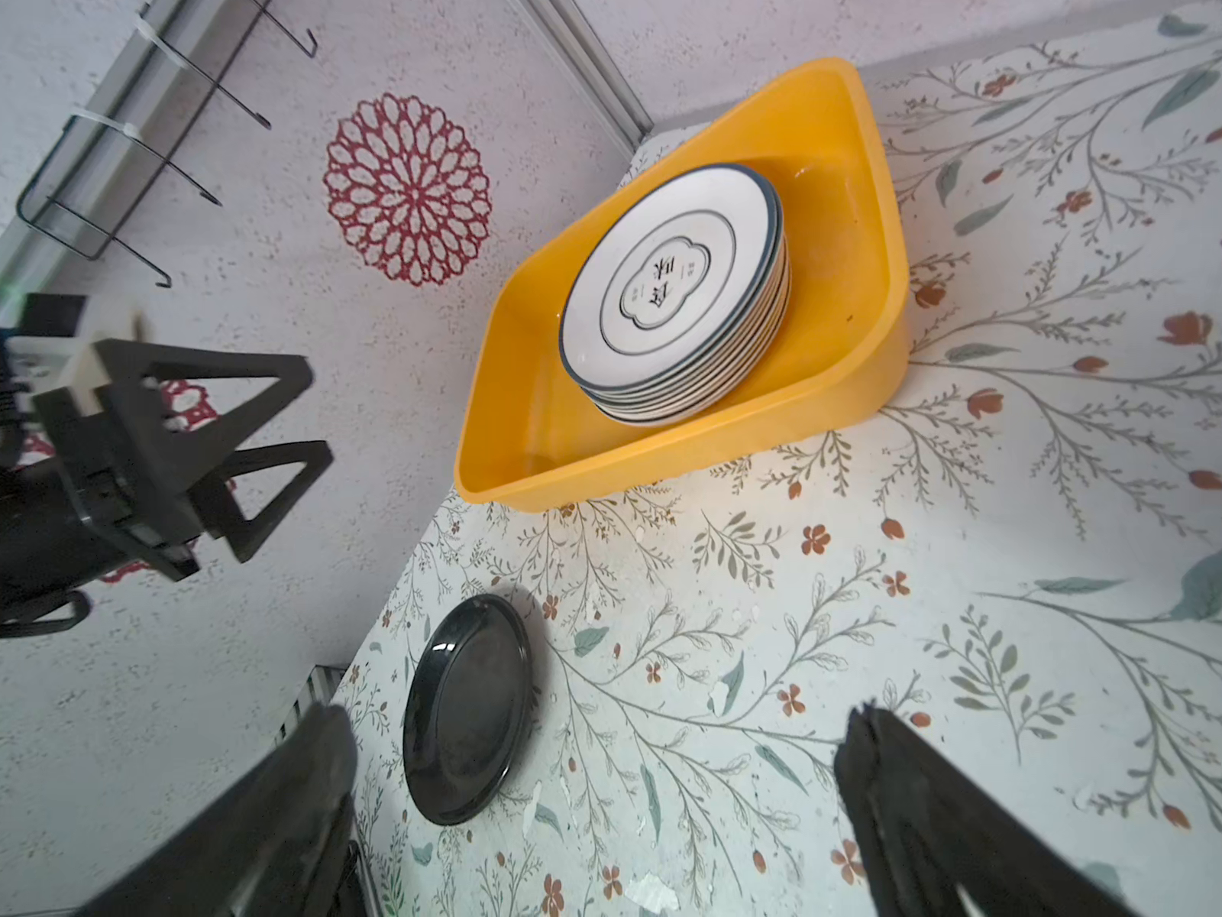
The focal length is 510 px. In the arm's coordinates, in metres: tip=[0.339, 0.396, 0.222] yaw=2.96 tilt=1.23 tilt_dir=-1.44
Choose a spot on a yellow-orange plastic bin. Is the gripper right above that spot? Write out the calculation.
Yellow-orange plastic bin: pixel (544, 453)
Spot straight below the gripper: (910, 801)
Offset right in the picture ≈ -0.224 m
Offset up in the picture ≈ 0.266 m
Picture right, in the arm's axes = (cos(yaw), sin(yaw)) = (cos(2.96), sin(2.96)) = (-0.984, 0.181)
Picture up, in the arm's axes = (-sin(yaw), cos(yaw)) = (-0.181, -0.984)
Move = offset right × picture right + offset up × picture up = -0.224 × (-0.984, 0.181) + 0.266 × (-0.181, -0.984) = (0.172, -0.302) m
Target = tip + move = (0.339, 0.396) + (0.172, -0.302) = (0.511, 0.094) m
Distance to move = √(0.172² + (-0.302)²) = 0.348 m
Lined up (within 0.02 m)? 0.348 ≥ 0.02, so no
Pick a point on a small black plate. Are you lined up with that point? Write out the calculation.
Small black plate: pixel (468, 711)
Spot straight below the gripper: (910, 801)
Offset right in the picture ≈ -0.296 m
Offset up in the picture ≈ 0.070 m
Picture right, in the arm's axes = (cos(yaw), sin(yaw)) = (cos(2.96), sin(2.96)) = (-0.984, 0.181)
Picture up, in the arm's axes = (-sin(yaw), cos(yaw)) = (-0.181, -0.984)
Move = offset right × picture right + offset up × picture up = -0.296 × (-0.984, 0.181) + 0.070 × (-0.181, -0.984) = (0.279, -0.122) m
Target = tip + move = (0.339, 0.396) + (0.279, -0.122) = (0.618, 0.274) m
Distance to move = √(0.279² + (-0.122)²) = 0.305 m
Lined up (within 0.02 m)? 0.305 ≥ 0.02, so no
